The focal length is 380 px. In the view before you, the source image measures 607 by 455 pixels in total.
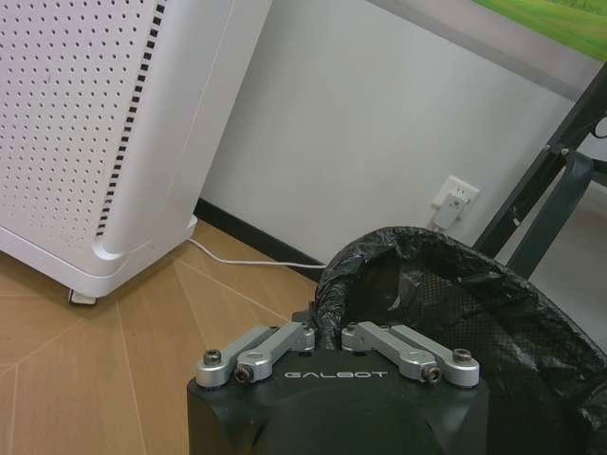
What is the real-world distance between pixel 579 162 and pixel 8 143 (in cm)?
90.4

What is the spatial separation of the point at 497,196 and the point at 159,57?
0.806 meters

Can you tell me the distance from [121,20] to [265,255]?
0.718 m

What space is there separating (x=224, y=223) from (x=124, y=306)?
1.429 feet

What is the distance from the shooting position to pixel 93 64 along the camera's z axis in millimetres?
462

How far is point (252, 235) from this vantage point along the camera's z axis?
1.070 metres

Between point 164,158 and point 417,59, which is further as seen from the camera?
point 417,59

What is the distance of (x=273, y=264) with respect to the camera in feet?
3.463

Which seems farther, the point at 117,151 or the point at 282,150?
the point at 282,150

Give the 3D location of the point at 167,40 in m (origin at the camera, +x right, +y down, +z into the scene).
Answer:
(-0.169, -0.236, 0.450)

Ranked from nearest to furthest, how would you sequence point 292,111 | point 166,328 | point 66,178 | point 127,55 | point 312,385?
point 312,385 < point 127,55 < point 66,178 < point 166,328 < point 292,111

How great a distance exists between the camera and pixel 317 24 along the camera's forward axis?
2.877 ft

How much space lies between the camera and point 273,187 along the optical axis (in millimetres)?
1025

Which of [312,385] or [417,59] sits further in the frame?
[417,59]

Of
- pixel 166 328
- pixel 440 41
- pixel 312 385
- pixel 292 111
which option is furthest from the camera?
pixel 292 111

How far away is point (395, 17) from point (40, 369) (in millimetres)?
948

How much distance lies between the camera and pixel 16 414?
1.503ft

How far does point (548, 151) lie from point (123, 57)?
764 millimetres

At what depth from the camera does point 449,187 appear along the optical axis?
36.45 inches

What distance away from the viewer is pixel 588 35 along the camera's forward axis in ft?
2.554

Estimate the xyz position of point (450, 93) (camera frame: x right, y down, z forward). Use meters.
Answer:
(0.337, -0.328, 0.865)

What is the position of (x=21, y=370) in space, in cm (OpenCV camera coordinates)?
(-39.1, 18.7, 50.6)

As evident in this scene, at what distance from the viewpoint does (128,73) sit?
1.501 ft
